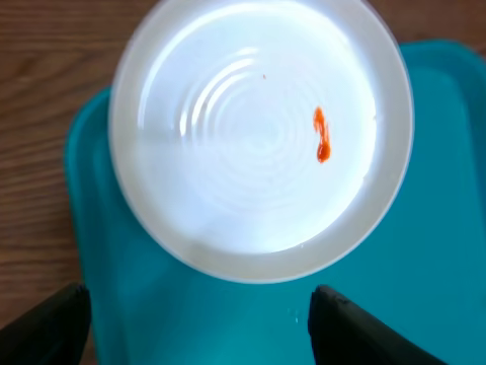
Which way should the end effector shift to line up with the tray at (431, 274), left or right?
right
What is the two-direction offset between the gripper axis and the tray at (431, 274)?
6.8in right, then 3.7in down
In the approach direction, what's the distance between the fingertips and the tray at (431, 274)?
~4.6in
